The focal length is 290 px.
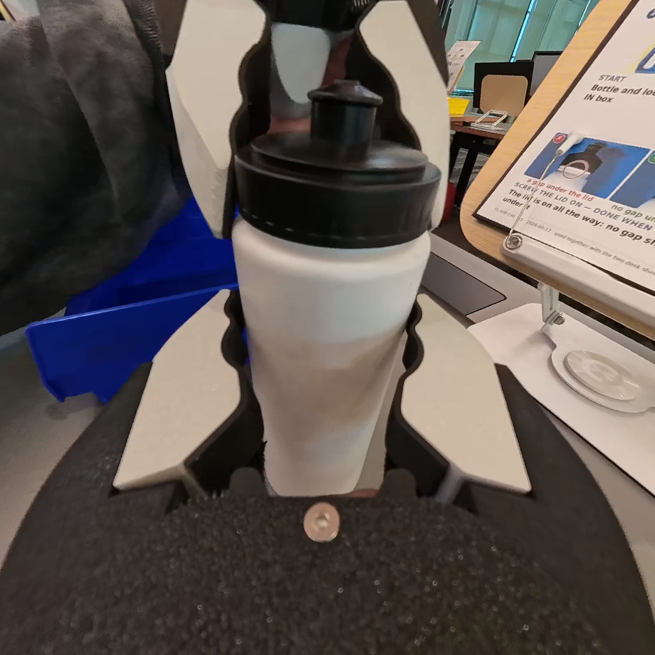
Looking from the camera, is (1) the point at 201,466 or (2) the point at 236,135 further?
(2) the point at 236,135

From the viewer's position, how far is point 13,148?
0.523 feet

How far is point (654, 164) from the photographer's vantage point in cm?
19.1

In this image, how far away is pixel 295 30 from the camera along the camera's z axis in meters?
0.124

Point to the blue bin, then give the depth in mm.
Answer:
(135, 310), 190 mm

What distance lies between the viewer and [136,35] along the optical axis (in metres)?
0.150

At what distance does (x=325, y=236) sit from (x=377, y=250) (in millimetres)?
16

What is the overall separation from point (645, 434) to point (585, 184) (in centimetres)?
22.0

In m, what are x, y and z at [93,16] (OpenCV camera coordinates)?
(-0.118, -0.157, 0.142)

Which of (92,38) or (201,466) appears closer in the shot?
(201,466)

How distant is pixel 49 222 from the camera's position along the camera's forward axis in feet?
0.637

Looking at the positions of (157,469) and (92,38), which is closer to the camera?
(157,469)

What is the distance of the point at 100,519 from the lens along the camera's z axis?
0.053m

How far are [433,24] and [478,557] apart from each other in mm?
175

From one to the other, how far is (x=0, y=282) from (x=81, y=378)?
8.4 centimetres

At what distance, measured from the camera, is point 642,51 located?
202mm

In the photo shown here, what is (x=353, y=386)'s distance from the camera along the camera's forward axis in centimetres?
11.4

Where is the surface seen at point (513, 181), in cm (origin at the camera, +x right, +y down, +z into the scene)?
(15.9, -12.5, 24.8)
